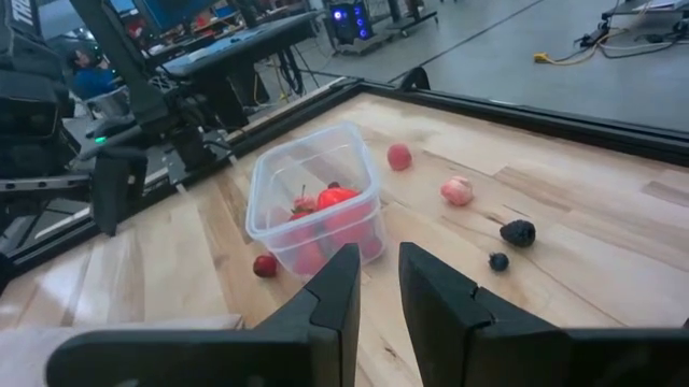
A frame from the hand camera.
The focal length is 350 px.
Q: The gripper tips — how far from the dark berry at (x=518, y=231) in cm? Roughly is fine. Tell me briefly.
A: My estimate: 23 cm.
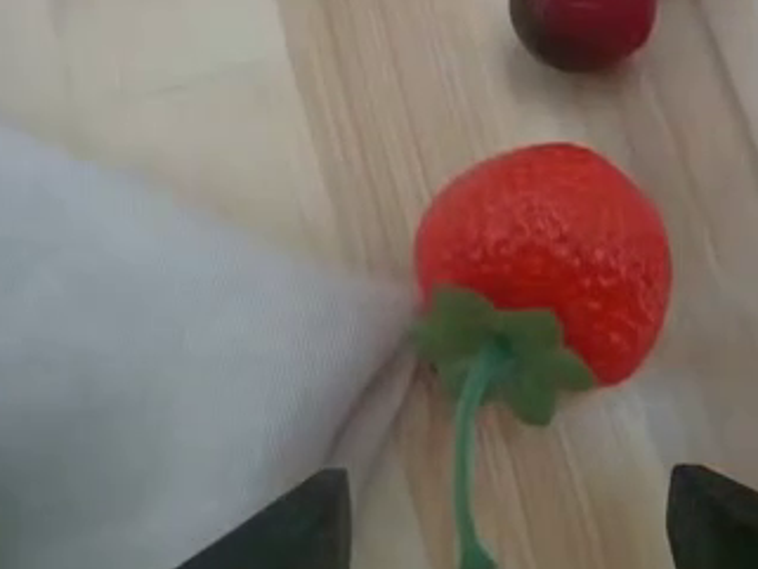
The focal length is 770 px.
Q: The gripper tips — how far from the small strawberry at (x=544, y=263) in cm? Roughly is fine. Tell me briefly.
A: My estimate: 3 cm.
